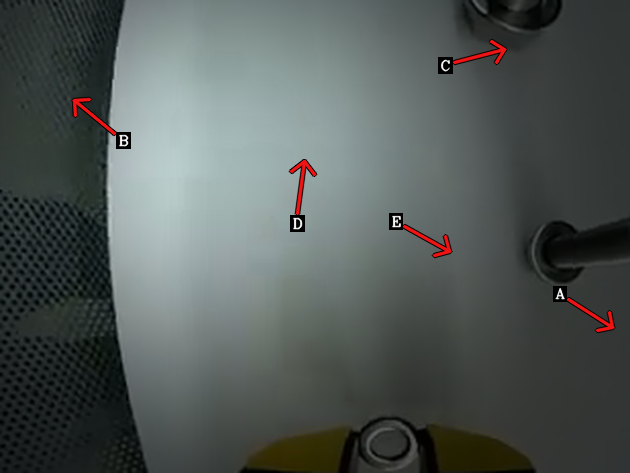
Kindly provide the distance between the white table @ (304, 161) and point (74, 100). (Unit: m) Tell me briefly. Looks like 0.130 m.
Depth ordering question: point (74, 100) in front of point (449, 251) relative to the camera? no
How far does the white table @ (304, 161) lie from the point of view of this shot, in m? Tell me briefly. Approximately 0.148 m.
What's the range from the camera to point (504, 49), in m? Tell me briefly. Somewhere near 0.140 m.
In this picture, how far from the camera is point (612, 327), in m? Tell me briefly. Depth: 0.124 m.
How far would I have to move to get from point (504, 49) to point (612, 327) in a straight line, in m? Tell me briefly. Around 0.110 m.
